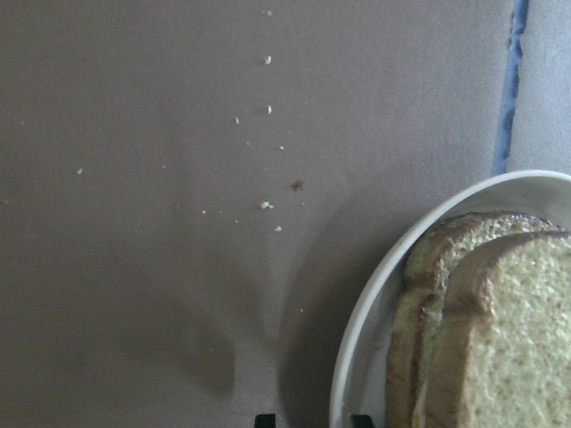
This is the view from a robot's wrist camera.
**Question:** distance from camera to the spot at 110,25, in metres? Answer in JSON.
**Answer:** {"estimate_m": 0.143}

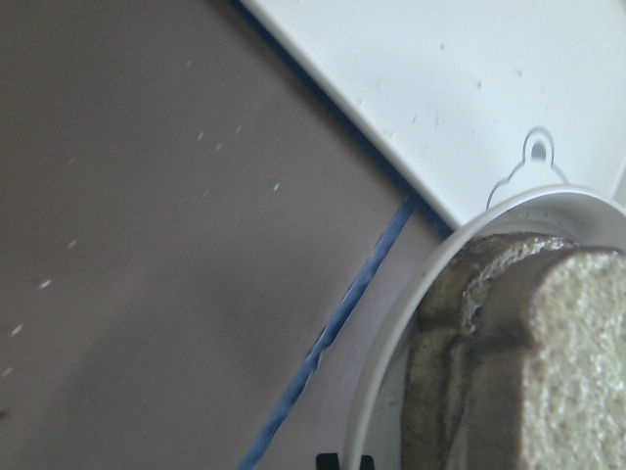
**Question:** distance from camera to the spot at 286,52, in metres? Answer in JSON.
**Answer:** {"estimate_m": 0.228}

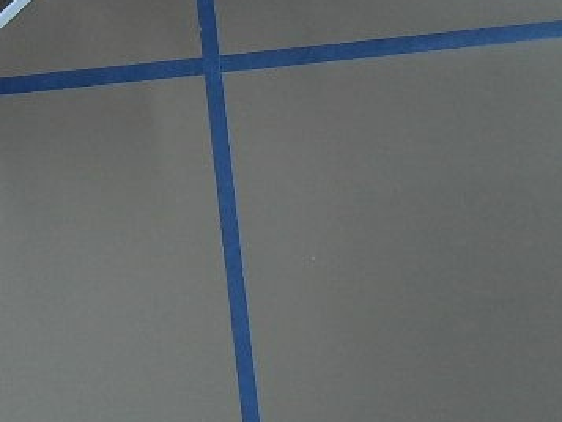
**Question:** distance from camera to the spot at 529,65, in metres? Answer in JSON.
**Answer:** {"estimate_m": 0.424}

